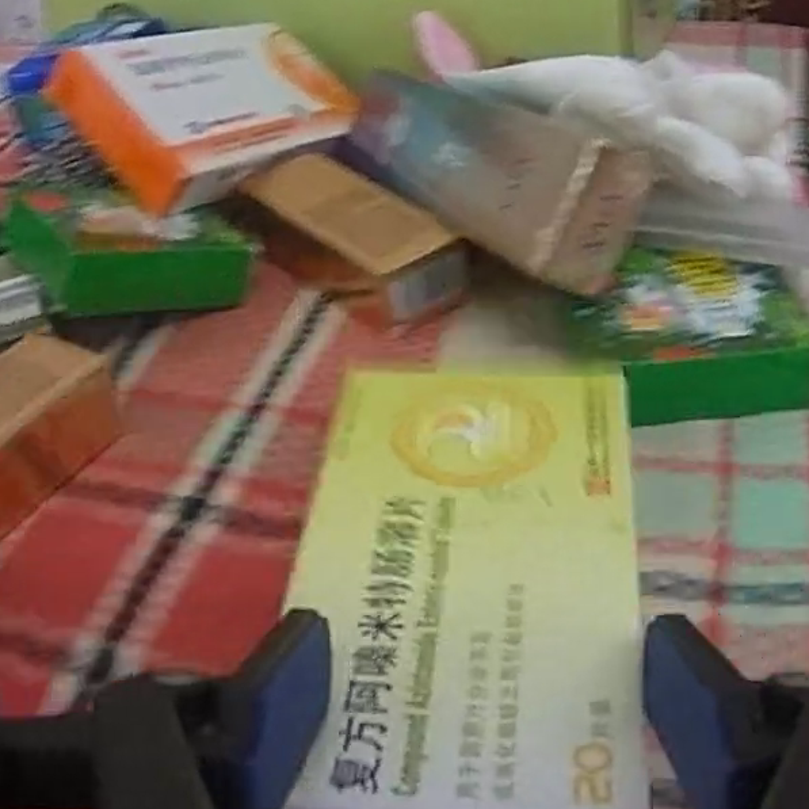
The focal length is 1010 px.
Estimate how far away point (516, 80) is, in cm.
29.7
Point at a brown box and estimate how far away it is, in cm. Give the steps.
Pixel: (355, 240)
Endpoints: (324, 289), (383, 188)
Span in pixels = √((383 - 324)² + (289 - 188)²) = 117 px
Physical span ≈ 3.6 cm
Depth = focal length × physical span / span in pixels = 1010 × 3.6 / 117 = 31.1 cm
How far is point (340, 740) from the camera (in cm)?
13.3
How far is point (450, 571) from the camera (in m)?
0.161
